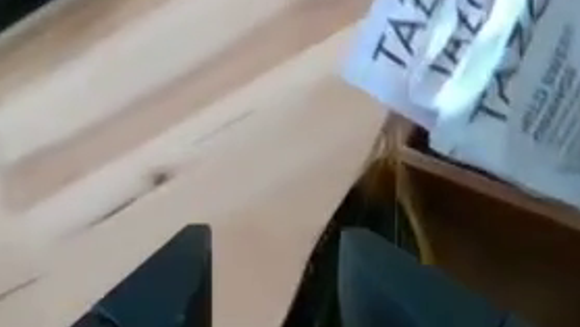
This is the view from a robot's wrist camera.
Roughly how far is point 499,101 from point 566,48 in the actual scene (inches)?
roughly 0.8 inches
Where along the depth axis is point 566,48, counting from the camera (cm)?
roughly 15.7 centimeters
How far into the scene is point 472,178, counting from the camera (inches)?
roughly 6.5 inches
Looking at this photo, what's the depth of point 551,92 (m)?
roughly 0.157 meters
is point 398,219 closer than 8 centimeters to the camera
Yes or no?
no
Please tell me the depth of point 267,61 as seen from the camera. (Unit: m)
roughly 0.261 meters
